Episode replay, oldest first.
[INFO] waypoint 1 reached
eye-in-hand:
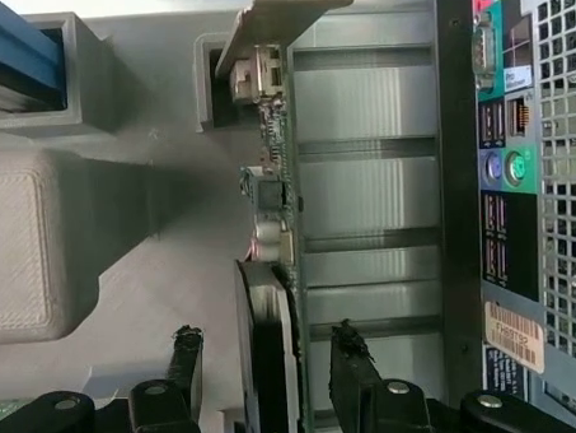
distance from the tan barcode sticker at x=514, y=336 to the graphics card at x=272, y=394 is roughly 10.1 cm
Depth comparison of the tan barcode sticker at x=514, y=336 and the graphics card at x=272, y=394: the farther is the tan barcode sticker.
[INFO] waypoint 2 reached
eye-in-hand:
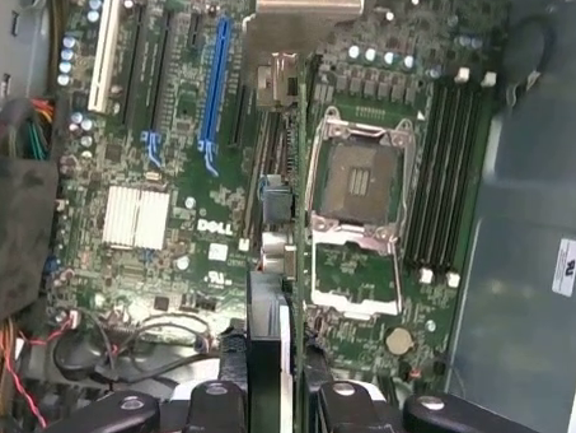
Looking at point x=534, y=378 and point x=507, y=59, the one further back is point x=507, y=59.
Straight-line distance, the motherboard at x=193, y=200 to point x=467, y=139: 20.9 cm.
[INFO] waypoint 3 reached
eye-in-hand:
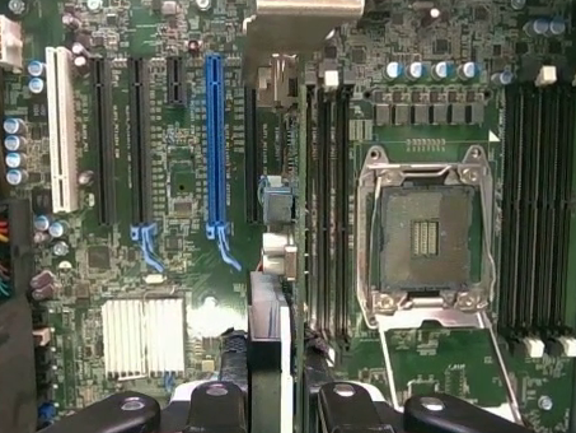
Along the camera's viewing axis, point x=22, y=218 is 25.3 cm out.
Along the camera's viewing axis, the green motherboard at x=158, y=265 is 26.3 cm out.
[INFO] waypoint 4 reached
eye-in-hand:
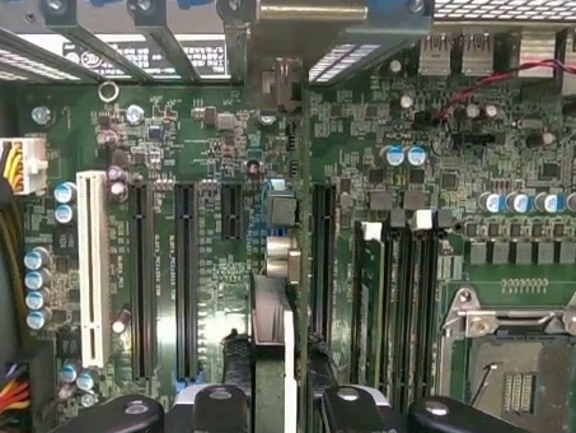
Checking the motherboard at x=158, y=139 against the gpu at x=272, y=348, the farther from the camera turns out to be the motherboard.
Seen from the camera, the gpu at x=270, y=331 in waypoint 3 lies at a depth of 13.7 cm.
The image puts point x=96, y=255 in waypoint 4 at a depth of 21.2 cm.
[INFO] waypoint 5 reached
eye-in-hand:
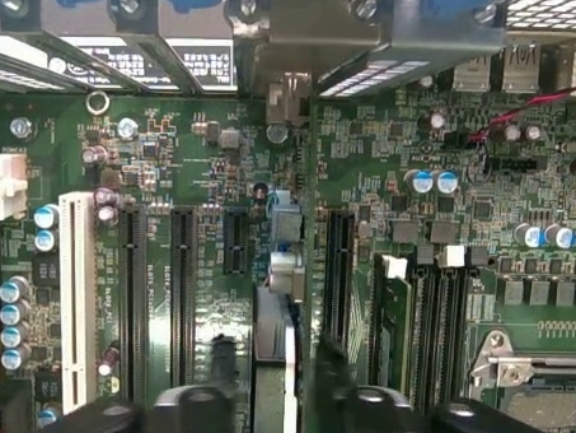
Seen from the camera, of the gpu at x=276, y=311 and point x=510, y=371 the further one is point x=510, y=371.
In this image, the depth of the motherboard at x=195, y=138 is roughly 19.3 cm.
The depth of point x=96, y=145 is 18.9 cm.
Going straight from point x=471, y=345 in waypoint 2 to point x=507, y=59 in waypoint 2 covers 20.8 cm.
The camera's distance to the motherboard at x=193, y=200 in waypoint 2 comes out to 36.5 cm.
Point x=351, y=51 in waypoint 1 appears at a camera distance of 21.6 cm.
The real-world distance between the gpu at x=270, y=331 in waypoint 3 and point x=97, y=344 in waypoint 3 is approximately 18.0 cm.
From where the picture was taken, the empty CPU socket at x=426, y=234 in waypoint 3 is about 28.8 cm away.
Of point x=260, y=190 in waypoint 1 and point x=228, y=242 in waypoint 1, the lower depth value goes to point x=260, y=190 in waypoint 1.
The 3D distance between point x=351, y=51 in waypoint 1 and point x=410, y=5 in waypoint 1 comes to 3.2 cm.
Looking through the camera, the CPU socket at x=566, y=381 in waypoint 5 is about 21.9 cm away.
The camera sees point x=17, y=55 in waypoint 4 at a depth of 14.3 cm.
